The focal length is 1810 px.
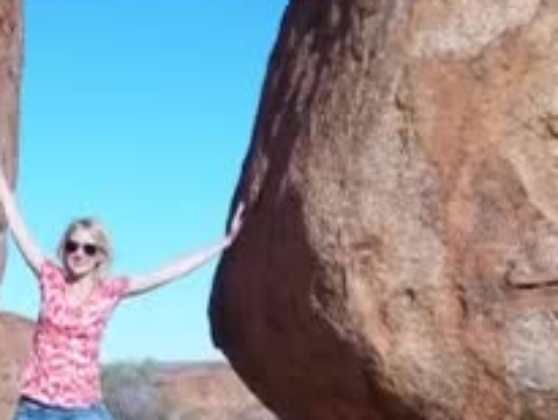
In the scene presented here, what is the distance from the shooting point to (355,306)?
4.52 metres

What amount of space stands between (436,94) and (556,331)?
63 centimetres

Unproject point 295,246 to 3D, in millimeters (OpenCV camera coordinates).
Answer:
(41, 95, 4711)

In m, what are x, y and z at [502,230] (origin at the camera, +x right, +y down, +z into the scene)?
(0.52, 0.05, 4.35)

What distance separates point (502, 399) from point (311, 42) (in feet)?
3.98

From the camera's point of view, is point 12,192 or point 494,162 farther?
point 12,192

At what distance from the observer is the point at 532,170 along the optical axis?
4.34 m

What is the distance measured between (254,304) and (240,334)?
19cm

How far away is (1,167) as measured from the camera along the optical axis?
5.15 m

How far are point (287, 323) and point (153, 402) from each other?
1722cm

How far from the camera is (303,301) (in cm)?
470

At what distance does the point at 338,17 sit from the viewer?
4.89 m

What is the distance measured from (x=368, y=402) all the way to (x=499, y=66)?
0.93 m

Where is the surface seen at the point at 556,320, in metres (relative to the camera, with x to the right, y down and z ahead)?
(0.65, 0.26, 4.32)

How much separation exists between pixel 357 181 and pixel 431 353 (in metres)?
0.46

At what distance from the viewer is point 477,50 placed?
4.42 meters

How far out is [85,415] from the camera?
16.4ft

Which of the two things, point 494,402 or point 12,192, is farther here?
point 12,192

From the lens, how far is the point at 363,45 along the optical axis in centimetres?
467

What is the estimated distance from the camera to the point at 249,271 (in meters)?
5.06
